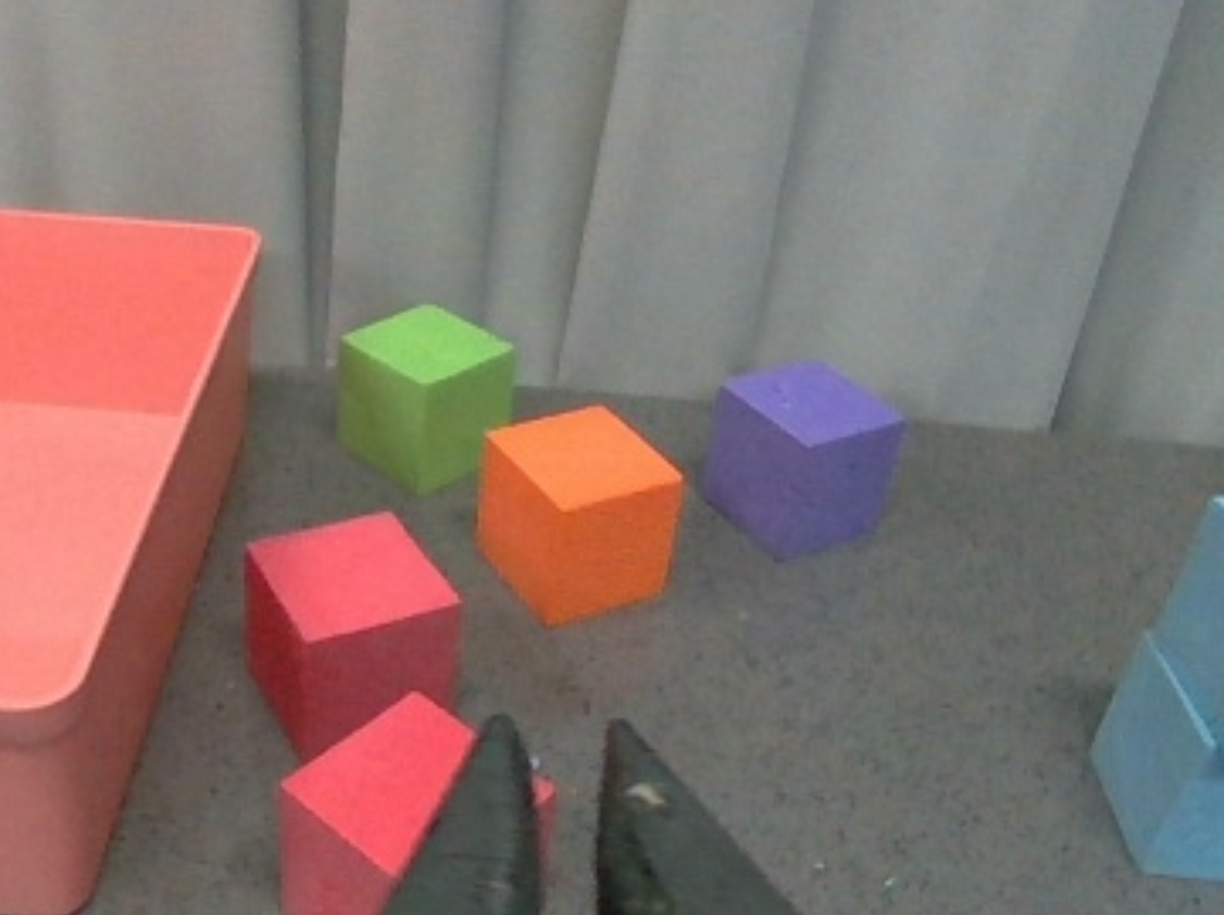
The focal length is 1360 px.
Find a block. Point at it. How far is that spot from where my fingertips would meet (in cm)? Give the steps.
Where the fingertips would meet: at (555, 764), depth: about 10.2 cm
Block: at (581, 499), depth: about 52.9 cm
Ahead = object depth - fingertip depth = 52.9 - 10.2 = 42.7 cm
Right of the fingertips: about 5.3 cm
Down from the fingertips: about -2.6 cm
Distance = sqrt(ahead^2 + right^2 + down^2) = sqrt(42.7^2 + 5.3^2 + (-2.6)^2) = 43.1 cm
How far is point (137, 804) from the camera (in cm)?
46.7
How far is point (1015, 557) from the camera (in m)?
0.62
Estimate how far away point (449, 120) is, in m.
0.66
